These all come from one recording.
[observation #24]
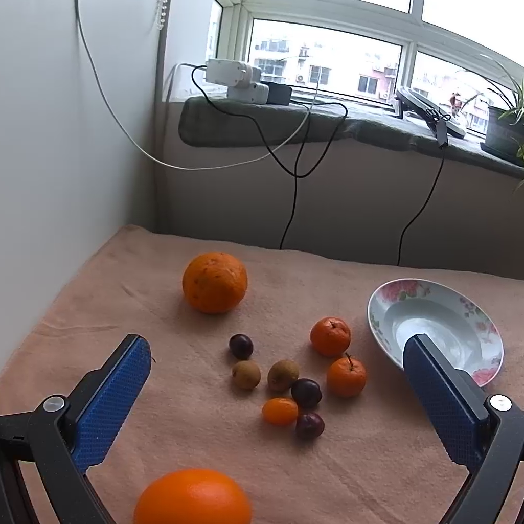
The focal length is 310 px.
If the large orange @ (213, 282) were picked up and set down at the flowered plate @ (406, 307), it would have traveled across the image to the right.
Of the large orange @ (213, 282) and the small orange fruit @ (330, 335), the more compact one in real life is the small orange fruit.
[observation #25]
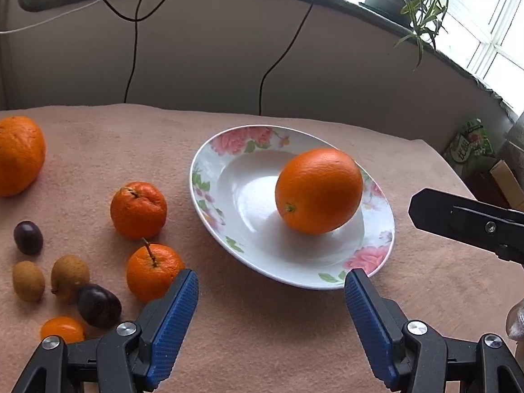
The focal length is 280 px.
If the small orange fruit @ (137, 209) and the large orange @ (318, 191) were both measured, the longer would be the large orange.
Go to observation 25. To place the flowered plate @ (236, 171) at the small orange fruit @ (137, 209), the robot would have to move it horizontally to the left in the image.
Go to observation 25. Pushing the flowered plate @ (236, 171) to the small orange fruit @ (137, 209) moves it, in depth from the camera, closer
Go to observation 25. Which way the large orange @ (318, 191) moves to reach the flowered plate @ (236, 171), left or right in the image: left.
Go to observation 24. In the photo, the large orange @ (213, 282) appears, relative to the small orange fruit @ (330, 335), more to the left.
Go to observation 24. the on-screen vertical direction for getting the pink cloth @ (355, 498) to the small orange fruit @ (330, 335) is up
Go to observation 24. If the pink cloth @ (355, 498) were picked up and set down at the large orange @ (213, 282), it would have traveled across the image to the left.
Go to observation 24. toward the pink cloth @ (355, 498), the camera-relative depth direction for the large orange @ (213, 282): closer
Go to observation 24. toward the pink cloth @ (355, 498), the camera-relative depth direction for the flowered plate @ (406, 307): closer
